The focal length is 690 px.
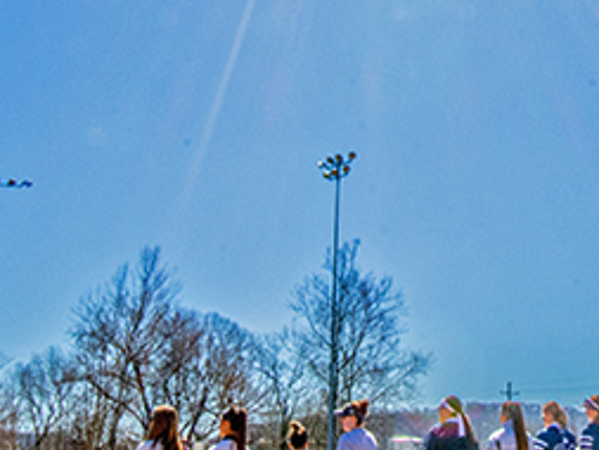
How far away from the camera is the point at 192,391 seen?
152 ft

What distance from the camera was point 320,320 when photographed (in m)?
42.4

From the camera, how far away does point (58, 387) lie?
164ft

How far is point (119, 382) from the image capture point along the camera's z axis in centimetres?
4595

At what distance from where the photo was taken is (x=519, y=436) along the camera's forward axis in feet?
20.7

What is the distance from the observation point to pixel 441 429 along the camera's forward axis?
623 centimetres

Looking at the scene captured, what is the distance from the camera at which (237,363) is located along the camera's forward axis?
157 ft

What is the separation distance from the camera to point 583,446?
654 cm

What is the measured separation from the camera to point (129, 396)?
45696 mm

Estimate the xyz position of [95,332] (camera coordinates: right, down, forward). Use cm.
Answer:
(-1138, 703, 4640)

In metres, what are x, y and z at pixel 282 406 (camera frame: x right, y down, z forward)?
(-0.47, 12.25, 46.40)
